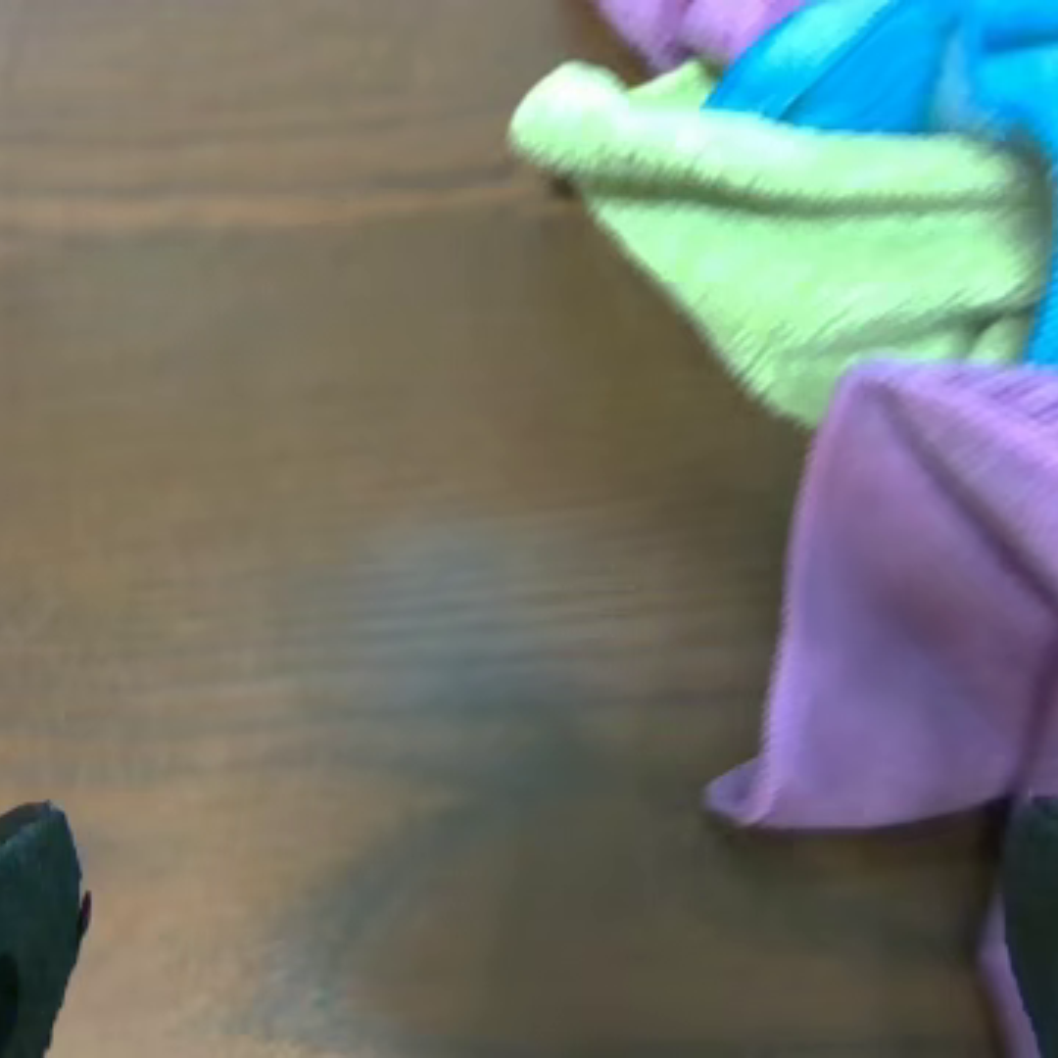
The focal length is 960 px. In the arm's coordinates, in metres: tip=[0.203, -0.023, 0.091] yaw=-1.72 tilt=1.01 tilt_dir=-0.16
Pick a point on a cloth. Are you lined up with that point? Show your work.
Cloth: pixel (839, 248)
Where the gripper would land if lowered vertically: (518, 1006)
Gap right in the image ≈ 0.076 m
Gap up in the image ≈ 0.162 m
Image right, in the arm's axes = (cos(yaw), sin(yaw)) = (cos(-1.72), sin(-1.72)) = (-0.149, -0.989)
Image up, in the arm's axes = (-sin(yaw), cos(yaw)) = (0.989, -0.149)
Move = gap right × image right + gap up × image up = 0.076 × (-0.149, -0.989) + 0.162 × (0.989, -0.149) = (0.149, -0.099) m
Target = tip + move = (0.203, -0.023) + (0.149, -0.099) = (0.352, -0.122) m
Distance to move = √(0.149² + (-0.099)²) = 0.179 m
Lined up (within 0.02 m)? 0.179 ≥ 0.02, so no
